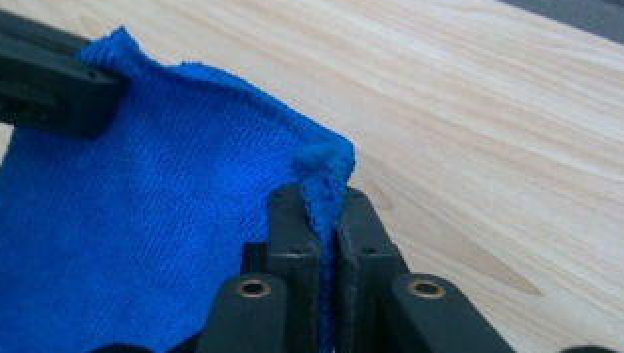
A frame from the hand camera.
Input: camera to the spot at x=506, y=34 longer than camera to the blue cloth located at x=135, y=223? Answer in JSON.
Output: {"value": true}
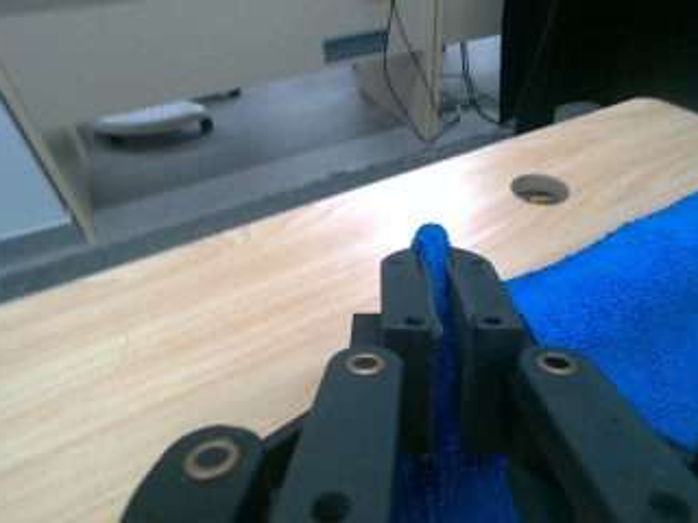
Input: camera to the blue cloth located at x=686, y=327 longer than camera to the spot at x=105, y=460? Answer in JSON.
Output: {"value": false}
